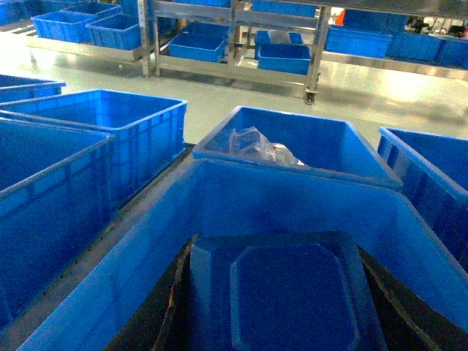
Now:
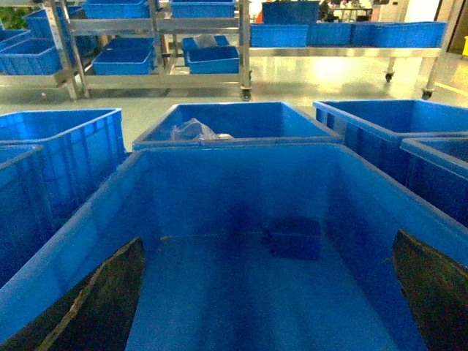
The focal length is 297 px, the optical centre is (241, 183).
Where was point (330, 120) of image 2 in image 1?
[394, 153]
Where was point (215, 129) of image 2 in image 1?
[272, 137]
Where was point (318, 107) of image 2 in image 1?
[383, 135]
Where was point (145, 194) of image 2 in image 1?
[195, 202]
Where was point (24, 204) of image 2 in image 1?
[91, 188]
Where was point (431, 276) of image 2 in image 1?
on the gripper
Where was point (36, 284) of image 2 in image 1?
[95, 296]
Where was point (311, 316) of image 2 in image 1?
out of view
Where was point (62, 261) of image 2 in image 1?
[118, 274]
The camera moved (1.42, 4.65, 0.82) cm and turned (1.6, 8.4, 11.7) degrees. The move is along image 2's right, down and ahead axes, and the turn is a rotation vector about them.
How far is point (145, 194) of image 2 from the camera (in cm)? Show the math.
Same point in image 1: (195, 202)
Lens distortion: small
Corrected for the turn = (195, 202) rotated by (-1.6, -8.4, -11.7) degrees = (155, 225)
Shift in y = 225 - 194 = 31 px
Pixels from centre = 225 - 183 = 42 px
Depth = (focal length * move down - pixels from centre * move ahead) / shift = (297 * 4.65 - 42 * 0.82) / 31 = (1381.05 - 34.44) / 31 = 1346.61 / 31 = 43.4 cm
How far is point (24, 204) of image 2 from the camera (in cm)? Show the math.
Same point in image 1: (91, 188)
Lens distortion: small
Corrected for the turn = (91, 188) rotated by (-1.6, -8.4, -11.7) degrees = (37, 235)
Shift in y = 235 - 204 = 31 px
Pixels from centre = 235 - 183 = 52 px
Depth = (focal length * move down - pixels from centre * move ahead) / shift = (297 * 4.65 - 52 * 0.82) / 31 = (1381.05 - 42.64) / 31 = 1338.41 / 31 = 43.2 cm
